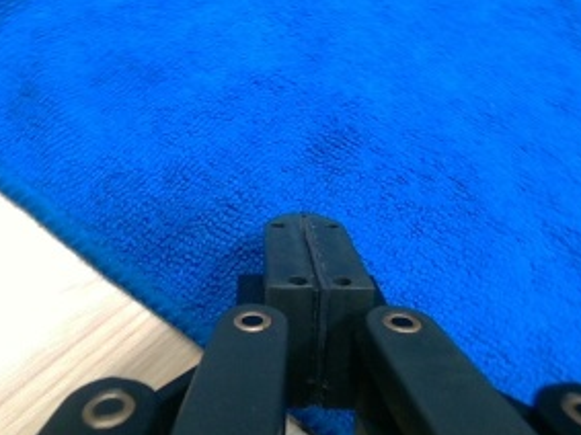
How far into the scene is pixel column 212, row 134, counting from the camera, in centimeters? 12.2 cm or so.
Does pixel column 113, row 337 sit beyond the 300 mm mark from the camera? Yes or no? No.
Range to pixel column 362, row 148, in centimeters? Roughly 13.9 cm.
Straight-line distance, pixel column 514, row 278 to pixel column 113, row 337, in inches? I get 4.4 in.
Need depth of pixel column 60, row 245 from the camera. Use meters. It's roughly 0.111 m from the lens.
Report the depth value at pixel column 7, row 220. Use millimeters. Maybe 110 mm.
